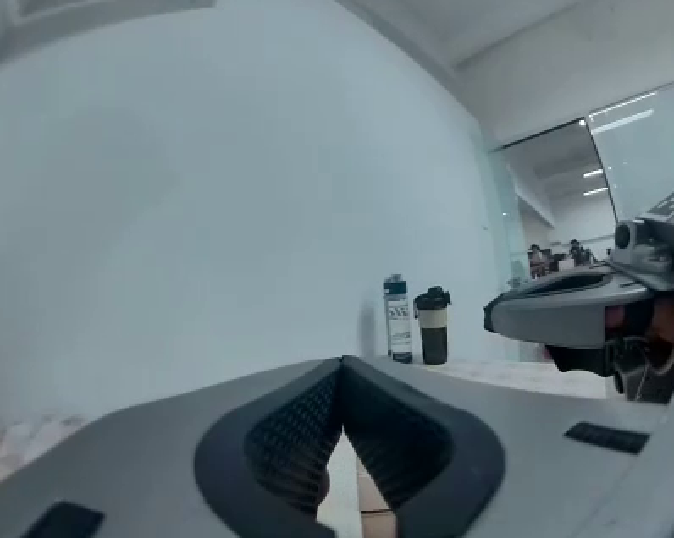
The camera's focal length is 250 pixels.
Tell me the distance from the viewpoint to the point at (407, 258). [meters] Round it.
0.98
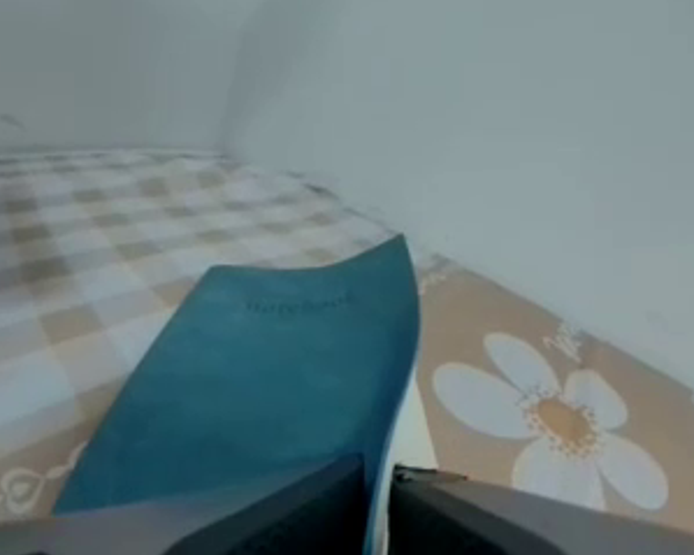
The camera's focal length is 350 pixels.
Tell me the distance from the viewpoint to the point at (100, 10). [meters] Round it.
0.42
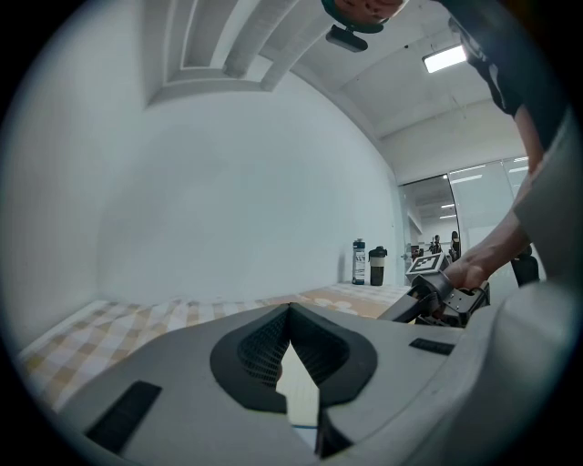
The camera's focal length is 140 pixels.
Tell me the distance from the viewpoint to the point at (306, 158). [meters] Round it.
0.72
